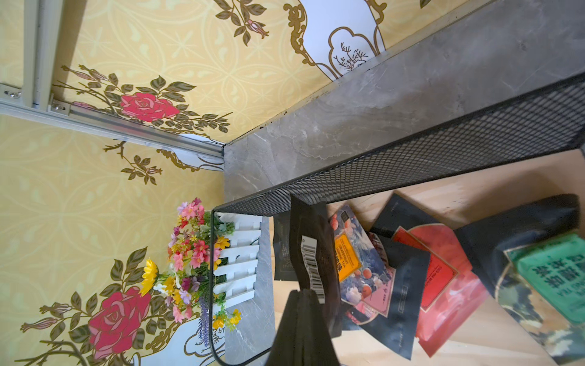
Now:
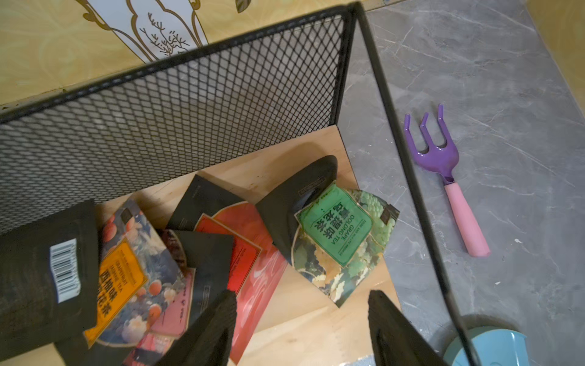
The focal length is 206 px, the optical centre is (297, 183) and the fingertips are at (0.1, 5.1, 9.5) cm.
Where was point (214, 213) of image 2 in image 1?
[410, 227]
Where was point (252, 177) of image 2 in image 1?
[448, 201]
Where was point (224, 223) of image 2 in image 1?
[419, 239]
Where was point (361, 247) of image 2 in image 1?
out of view
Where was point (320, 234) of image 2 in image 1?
[540, 280]
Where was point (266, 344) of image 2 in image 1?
[454, 354]
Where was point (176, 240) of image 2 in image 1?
[379, 242]
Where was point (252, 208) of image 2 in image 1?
[449, 232]
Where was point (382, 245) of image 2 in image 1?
out of view
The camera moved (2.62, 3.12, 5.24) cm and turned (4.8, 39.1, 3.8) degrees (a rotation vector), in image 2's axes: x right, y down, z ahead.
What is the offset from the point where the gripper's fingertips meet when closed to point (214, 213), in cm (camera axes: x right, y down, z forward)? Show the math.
In image 1: (410, 227)
Lens distortion: small
With the camera's turn undone = (410, 227) rotated by (-4.8, -39.1, -3.8) degrees = (263, 237)
Shift in x = 263 − 214 = 49 px
Pixels from centre = 263 − 297 = -34 px
Depth = (focal length × move right − pixels from centre × move ahead) / shift = (206 × 2.62 − (-34) × 5.24) / 49 = (539.72 − (-178.16)) / 49 = 717.88 / 49 = 14.7 cm
Right of the camera ≈ -6.0 cm
Down from the camera ≈ 1.9 cm
Offset = (right, down, depth) − fingertips = (-6.0, 1.9, 14.7) − (0.1, 5.1, 9.5) = (-6.1, -3.2, 5.2) cm
If I closed now, would that point be between the fingertips? no
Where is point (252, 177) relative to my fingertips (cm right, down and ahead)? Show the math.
In image 1: (448, 201)
Lens distortion: small
With the camera's turn undone = (448, 201) rotated by (-4.8, -39.1, -3.8) degrees = (288, 210)
Shift in x = 288 − 252 = 36 px
Pixels from centre = 288 − 297 = -9 px
Depth = (focal length × move right − pixels from centre × move ahead) / shift = (206 × 2.62 − (-9) × 5.24) / 36 = (539.72 − (-47.16)) / 36 = 586.88 / 36 = 16.3 cm
Right of the camera = (x − centre x) × depth / focal length = (252 − 297) × 16.3 / 206 = -3.6 cm
Down from the camera = (y − centre y) × depth / focal length = (177 − 183) × 16.3 / 206 = -0.5 cm
Offset = (right, down, depth) − fingertips = (-3.6, -0.5, 16.3) − (0.1, 5.1, 9.5) = (-3.7, -5.6, 6.8) cm
If I closed now, would that point be between the fingertips? no
